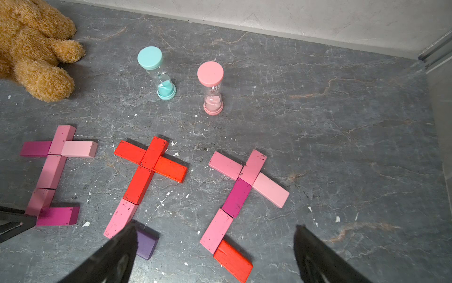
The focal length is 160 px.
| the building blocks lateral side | left |
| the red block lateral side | right |
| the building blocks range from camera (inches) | 12.1 |
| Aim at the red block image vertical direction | down |
